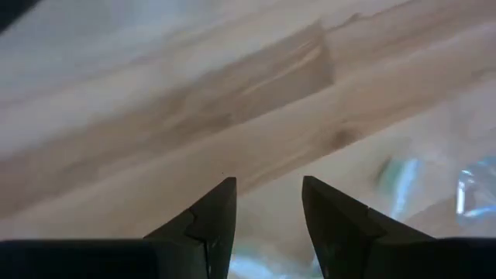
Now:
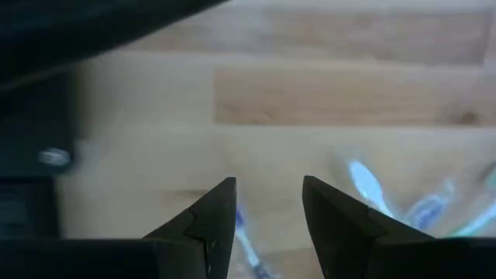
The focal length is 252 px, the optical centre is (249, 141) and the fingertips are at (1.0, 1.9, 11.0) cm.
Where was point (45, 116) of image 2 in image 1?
out of view
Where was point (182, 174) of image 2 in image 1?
out of view
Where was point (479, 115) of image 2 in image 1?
[351, 130]
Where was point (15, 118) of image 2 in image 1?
out of view
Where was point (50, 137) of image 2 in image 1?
out of view
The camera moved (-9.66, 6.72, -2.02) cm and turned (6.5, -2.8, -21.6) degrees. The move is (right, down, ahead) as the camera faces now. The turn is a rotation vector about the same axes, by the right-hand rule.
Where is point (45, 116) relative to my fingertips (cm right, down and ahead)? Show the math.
Match in image 1: out of view, so can't triangulate
Depth ~ 14.1 cm
Right of the camera ~ -11.6 cm
Down from the camera ~ -1.4 cm
From the fingertips = (right, down, depth) - fingertips = (-11.6, -1.4, 14.1) - (1.0, 1.9, 11.0) = (-12.6, -3.3, 3.1) cm
Between the fingers? no
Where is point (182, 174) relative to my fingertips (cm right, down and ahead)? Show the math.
Match in image 1: out of view, so can't triangulate
Depth ~ 16.8 cm
Right of the camera = (x - centre x) * depth / focal length = (182 - 249) * 16.8 / 252 = -4.5 cm
Down from the camera = (y - centre y) * depth / focal length = (174 - 141) * 16.8 / 252 = 2.2 cm
From the fingertips = (right, down, depth) - fingertips = (-4.5, 2.2, 16.8) - (1.0, 1.9, 11.0) = (-5.5, 0.3, 5.8) cm
Between the fingers? no
